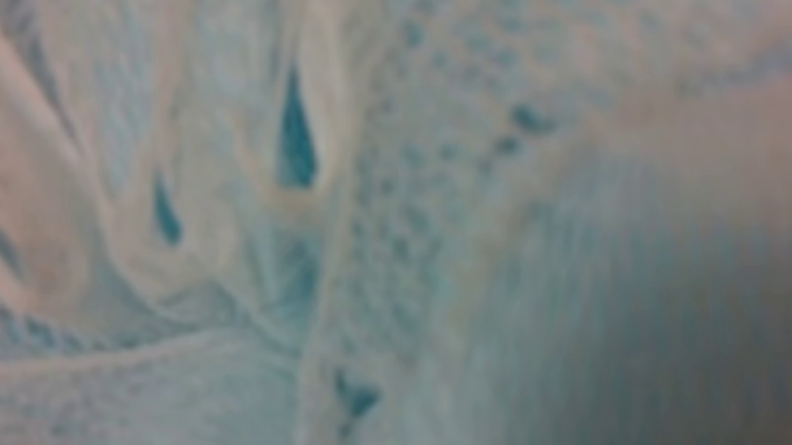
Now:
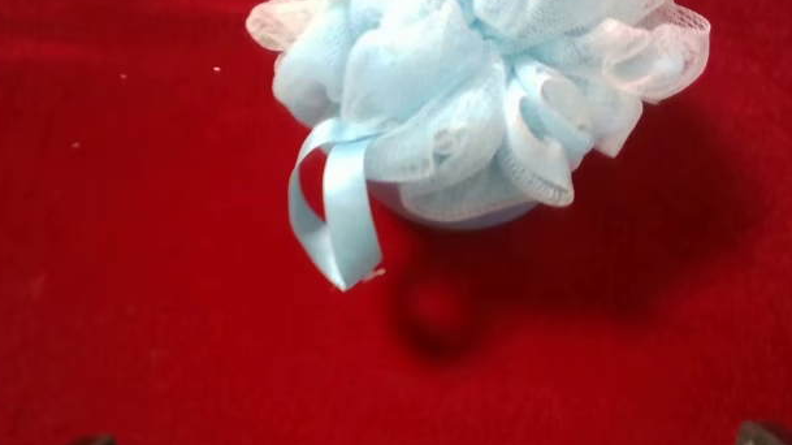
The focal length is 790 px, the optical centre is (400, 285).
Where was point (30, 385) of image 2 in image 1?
out of view
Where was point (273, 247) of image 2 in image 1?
out of view
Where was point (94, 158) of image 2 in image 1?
out of view
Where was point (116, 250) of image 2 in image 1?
out of view
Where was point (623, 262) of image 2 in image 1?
out of view
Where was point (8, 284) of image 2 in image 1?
out of view
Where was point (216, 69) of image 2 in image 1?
out of view
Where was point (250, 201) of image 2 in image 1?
out of view
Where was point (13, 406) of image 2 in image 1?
out of view
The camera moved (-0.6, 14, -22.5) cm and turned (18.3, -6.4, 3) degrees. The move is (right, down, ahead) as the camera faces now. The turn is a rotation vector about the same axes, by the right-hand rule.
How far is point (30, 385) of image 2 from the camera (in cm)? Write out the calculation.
Same point in image 1: out of view, so can't triangulate
Depth ≈ 33.8 cm
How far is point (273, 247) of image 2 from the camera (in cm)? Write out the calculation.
Same point in image 1: out of view, so can't triangulate
Depth ≈ 35.0 cm
